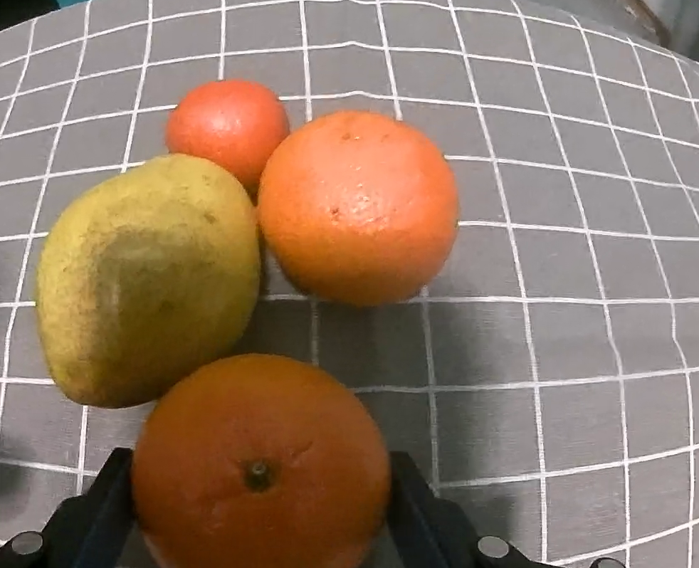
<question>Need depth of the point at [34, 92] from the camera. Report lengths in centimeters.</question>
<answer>Maybe 18.2 centimeters.</answer>
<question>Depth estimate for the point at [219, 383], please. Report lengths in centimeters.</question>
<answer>Close to 9.4 centimeters.</answer>
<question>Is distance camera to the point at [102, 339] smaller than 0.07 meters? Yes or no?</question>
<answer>no</answer>
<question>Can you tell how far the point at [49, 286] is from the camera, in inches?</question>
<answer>Somewhere near 3.7 inches.</answer>
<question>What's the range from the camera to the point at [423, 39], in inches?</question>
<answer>Depth: 7.9 inches.</answer>
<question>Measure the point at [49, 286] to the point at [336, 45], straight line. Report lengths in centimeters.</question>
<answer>Roughly 17.3 centimeters in a straight line.</answer>
